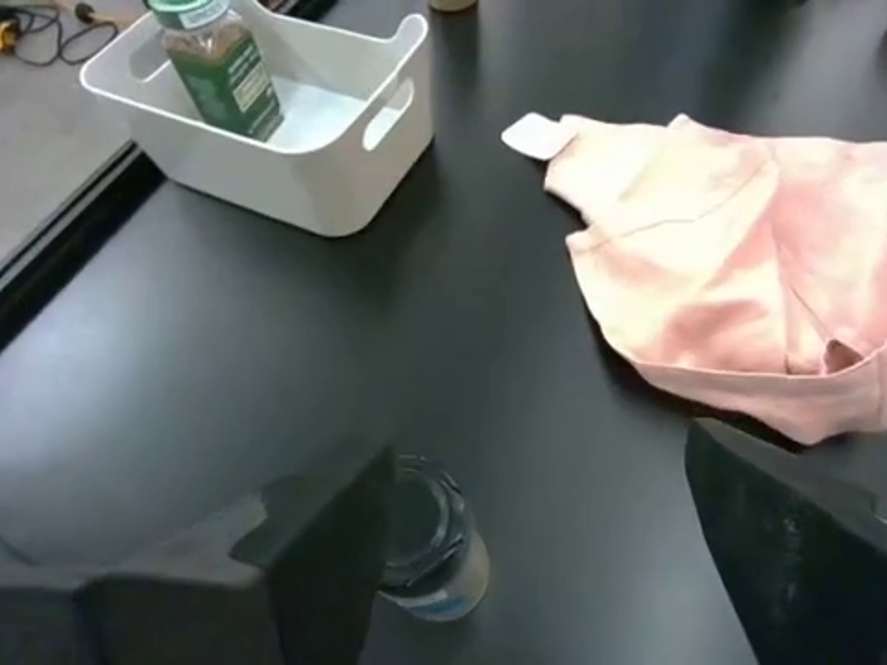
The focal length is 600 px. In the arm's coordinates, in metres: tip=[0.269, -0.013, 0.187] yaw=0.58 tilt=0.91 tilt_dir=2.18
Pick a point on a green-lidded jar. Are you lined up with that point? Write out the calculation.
Green-lidded jar: at (209, 43)
Spot straight below the gripper: (527, 605)
Gap right in the image ≈ -0.191 m
Gap up in the image ≈ 0.309 m
Image right, in the arm's axes = (cos(yaw), sin(yaw)) = (cos(0.58), sin(0.58)) = (0.836, 0.548)
Image up, in the arm's axes = (-sin(yaw), cos(yaw)) = (-0.548, 0.836)
Move = gap right × image right + gap up × image up = -0.191 × (0.836, 0.548) + 0.309 × (-0.548, 0.836) = (-0.329, 0.154) m
New position = tip + move = (0.269, -0.013) + (-0.329, 0.154) = (-0.060, 0.141) m
Length of the move = √((-0.329)² + 0.154²) = 0.363 m
Lined up (within 0.02 m)? 0.363 ≥ 0.02, so no
